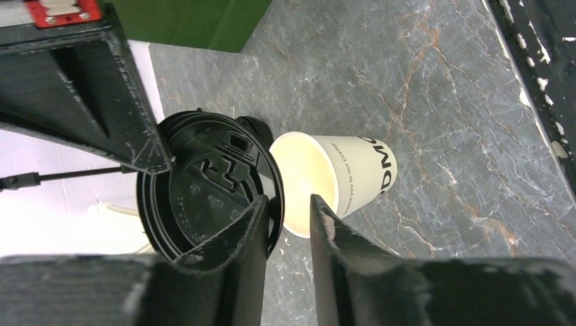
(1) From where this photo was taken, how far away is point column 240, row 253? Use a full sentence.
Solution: The estimated depth of point column 240, row 253 from the camera is 8 cm.
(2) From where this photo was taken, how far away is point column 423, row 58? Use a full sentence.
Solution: The estimated depth of point column 423, row 58 from the camera is 26 cm.
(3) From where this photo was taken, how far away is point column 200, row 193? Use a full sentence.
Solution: The estimated depth of point column 200, row 193 from the camera is 17 cm.
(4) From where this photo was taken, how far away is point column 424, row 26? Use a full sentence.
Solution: The estimated depth of point column 424, row 26 from the camera is 26 cm.
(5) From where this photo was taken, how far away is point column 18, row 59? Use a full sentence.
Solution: The estimated depth of point column 18, row 59 from the camera is 11 cm.
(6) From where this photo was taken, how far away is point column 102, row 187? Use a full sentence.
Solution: The estimated depth of point column 102, row 187 from the camera is 67 cm.
